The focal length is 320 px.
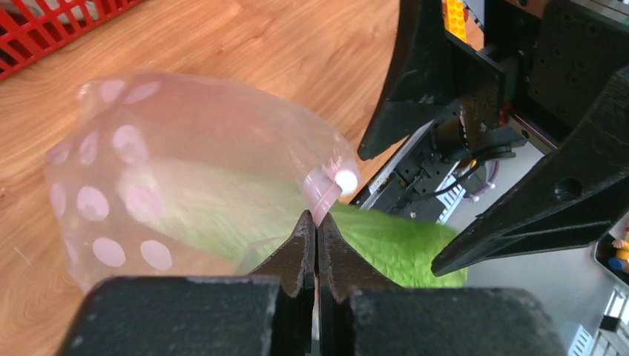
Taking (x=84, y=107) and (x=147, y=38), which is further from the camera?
(x=147, y=38)

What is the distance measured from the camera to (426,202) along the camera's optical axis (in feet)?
1.59

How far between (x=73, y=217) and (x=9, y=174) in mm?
80

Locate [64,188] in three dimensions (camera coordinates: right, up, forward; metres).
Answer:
(-0.253, -0.007, 0.314)

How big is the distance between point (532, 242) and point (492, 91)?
0.08 m

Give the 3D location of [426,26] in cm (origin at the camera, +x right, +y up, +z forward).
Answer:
(5.6, 8.2, 16.8)

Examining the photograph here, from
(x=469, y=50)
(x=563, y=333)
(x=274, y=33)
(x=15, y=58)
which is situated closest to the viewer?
(x=469, y=50)

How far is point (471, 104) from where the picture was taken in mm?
202

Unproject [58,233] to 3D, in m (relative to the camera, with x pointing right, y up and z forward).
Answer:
(-0.268, -0.054, 0.324)

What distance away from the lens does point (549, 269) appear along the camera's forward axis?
0.56m

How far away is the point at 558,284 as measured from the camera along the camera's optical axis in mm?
559

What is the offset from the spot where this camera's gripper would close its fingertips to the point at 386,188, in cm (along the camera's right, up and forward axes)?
(9.8, 0.6, 31.8)

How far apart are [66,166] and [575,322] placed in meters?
0.80

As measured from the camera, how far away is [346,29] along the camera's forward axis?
1.570ft

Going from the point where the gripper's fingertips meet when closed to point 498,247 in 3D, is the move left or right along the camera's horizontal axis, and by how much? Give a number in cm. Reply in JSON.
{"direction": "right", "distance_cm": 8.8}

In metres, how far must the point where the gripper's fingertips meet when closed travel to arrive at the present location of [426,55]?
0.11

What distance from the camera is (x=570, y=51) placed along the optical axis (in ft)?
0.38

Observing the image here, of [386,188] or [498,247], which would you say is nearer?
[498,247]

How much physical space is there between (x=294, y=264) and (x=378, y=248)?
0.417ft

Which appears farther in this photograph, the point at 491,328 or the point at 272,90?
the point at 272,90

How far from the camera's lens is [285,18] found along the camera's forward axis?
17.55 inches

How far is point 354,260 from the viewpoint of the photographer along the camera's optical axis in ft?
0.30

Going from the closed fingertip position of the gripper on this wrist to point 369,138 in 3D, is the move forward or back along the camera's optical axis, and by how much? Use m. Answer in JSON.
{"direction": "forward", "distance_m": 0.064}

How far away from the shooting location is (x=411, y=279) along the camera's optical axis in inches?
7.61

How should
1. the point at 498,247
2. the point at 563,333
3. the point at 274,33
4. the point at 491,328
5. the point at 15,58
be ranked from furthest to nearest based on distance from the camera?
1. the point at 563,333
2. the point at 274,33
3. the point at 15,58
4. the point at 498,247
5. the point at 491,328

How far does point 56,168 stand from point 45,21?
13.8cm

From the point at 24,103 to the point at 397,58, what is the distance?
0.38m
